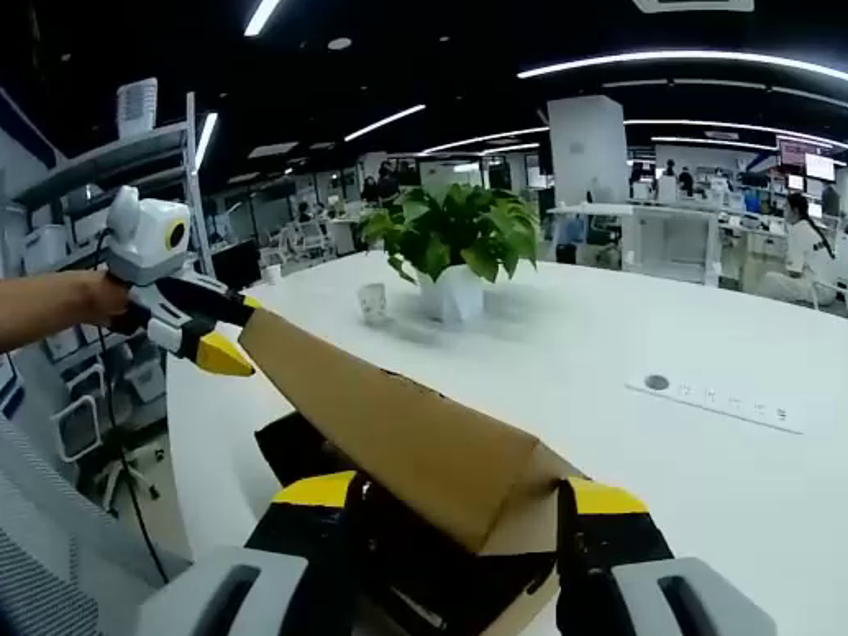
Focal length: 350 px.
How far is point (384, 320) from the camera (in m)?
0.81
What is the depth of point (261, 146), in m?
4.74
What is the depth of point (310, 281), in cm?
136.2
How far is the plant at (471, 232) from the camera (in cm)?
73.5
